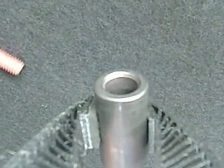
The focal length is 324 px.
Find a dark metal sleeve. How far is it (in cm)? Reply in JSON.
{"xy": [122, 122], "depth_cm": 11.6}
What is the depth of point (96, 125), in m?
0.123
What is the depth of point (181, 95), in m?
0.203
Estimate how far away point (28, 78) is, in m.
0.195
